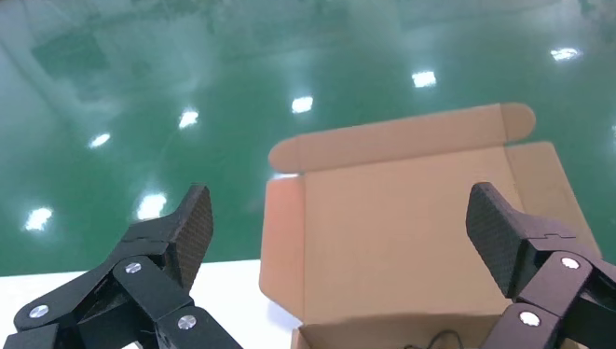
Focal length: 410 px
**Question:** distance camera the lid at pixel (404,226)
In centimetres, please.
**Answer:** Estimated at 45.3 centimetres.

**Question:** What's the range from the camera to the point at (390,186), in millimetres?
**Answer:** 501 millimetres, roughly.

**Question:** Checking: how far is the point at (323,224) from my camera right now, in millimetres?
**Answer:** Roughly 483 millimetres from the viewpoint.

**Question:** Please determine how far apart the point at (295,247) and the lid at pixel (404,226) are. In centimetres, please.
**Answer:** About 12.6 centimetres, straight-line.

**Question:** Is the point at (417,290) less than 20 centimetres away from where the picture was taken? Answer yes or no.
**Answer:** No.

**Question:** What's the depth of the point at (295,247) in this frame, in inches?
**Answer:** Close to 18.4 inches.

